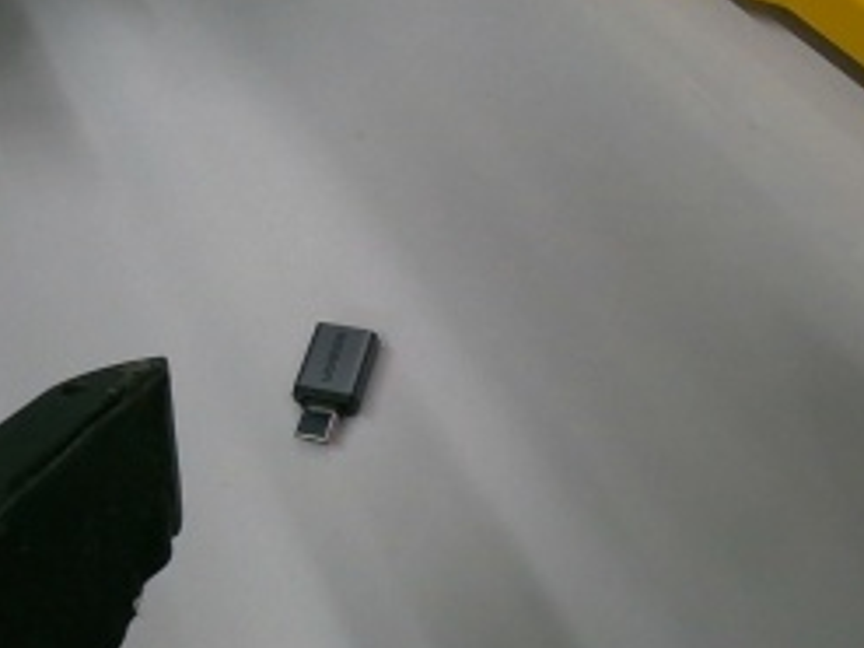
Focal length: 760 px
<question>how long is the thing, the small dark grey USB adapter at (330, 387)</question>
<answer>2.6 centimeters</answer>
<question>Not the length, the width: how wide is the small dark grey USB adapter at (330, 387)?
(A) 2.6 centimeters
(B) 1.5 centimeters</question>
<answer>(B) 1.5 centimeters</answer>
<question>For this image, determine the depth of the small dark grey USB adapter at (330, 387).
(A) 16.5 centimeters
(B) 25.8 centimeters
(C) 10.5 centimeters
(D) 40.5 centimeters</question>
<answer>(A) 16.5 centimeters</answer>
